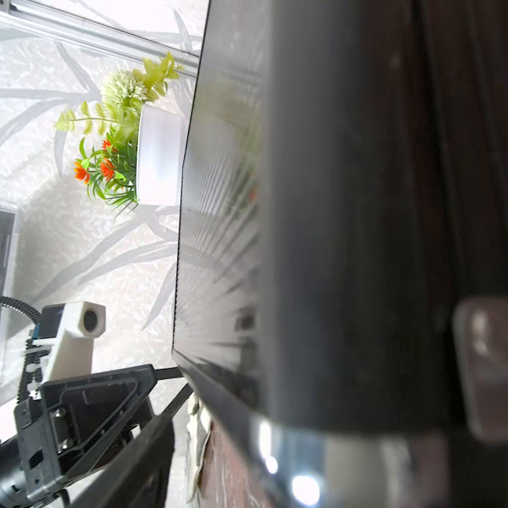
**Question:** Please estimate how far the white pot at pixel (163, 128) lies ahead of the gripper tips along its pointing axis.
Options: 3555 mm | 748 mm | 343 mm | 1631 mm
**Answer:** 343 mm

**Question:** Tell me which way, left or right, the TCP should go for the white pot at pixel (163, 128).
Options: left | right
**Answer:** left

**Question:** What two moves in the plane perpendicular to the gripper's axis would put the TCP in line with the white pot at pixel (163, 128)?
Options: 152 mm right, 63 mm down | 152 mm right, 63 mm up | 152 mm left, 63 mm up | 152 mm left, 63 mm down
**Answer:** 152 mm left, 63 mm up

